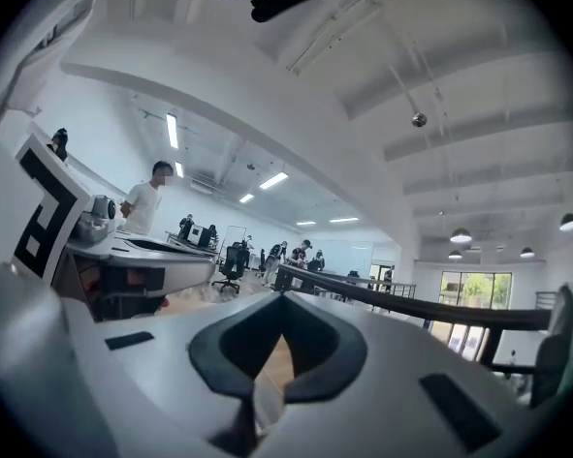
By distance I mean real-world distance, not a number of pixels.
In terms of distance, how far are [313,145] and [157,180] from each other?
1.681 metres

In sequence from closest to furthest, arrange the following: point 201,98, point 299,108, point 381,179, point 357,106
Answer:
point 201,98
point 299,108
point 357,106
point 381,179

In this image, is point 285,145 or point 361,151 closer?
point 285,145

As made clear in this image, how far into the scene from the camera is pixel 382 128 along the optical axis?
6.521ft

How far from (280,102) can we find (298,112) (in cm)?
24.1

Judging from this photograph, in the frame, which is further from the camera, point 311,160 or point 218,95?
point 311,160

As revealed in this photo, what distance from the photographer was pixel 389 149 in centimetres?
239.4

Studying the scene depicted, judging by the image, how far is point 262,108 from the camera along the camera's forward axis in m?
1.183

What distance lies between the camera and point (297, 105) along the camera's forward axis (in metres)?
1.404

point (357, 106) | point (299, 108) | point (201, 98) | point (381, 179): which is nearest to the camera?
point (201, 98)

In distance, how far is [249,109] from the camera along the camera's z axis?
111.7 centimetres

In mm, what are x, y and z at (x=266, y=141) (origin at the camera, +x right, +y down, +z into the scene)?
(-201, -875, 1317)

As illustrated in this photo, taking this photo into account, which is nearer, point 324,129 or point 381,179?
point 324,129

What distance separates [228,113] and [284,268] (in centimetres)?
155.1

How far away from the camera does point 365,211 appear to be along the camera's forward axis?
7.835ft

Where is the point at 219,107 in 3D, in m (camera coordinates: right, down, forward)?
(-0.580, -1.055, 0.970)

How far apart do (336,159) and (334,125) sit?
54.6cm

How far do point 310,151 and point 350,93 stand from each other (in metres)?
1.376

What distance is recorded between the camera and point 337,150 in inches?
70.37

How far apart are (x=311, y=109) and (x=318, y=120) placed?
0.539 ft

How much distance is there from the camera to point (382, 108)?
1.639 m

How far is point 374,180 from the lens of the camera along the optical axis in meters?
2.367

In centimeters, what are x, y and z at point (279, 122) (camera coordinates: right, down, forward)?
(-6.4, -110.1, 129.8)
